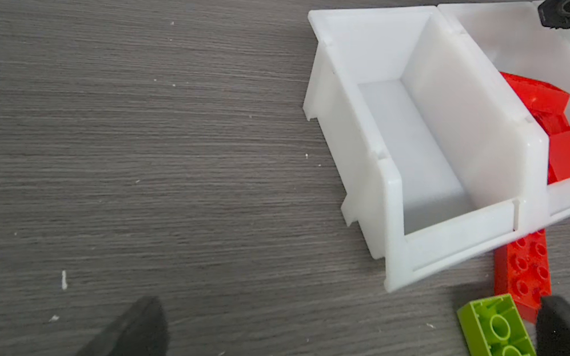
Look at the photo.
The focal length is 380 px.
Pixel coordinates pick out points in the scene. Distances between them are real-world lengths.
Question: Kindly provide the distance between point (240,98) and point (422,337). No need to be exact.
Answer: 21 cm

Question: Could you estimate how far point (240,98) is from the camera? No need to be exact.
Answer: 32 cm

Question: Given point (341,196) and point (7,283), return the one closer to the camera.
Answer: point (7,283)

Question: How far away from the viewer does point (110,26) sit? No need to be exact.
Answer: 35 cm

